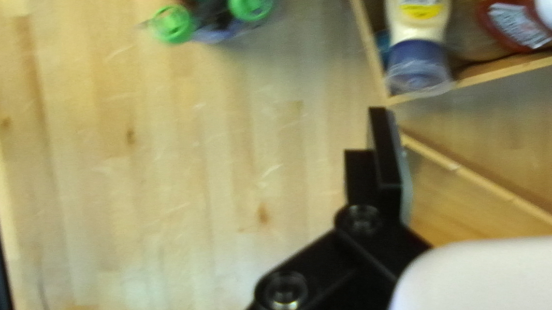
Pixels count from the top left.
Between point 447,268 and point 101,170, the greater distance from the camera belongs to point 101,170.
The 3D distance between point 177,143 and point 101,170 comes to 9.3 cm.
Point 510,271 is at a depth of 7.3 cm.
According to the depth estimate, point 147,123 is 58.4 cm from the camera.
